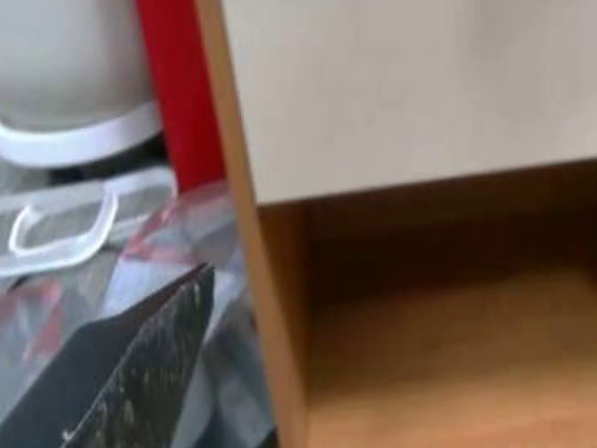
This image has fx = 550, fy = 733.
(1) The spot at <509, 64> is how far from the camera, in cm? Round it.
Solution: 29 centimetres
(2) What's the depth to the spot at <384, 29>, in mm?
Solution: 284 millimetres
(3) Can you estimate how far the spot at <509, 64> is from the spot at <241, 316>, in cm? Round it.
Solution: 32 centimetres
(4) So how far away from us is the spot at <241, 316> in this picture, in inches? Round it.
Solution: 21 inches
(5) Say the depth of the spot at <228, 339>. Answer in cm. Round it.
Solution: 52 centimetres
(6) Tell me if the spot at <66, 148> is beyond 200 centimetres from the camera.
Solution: No
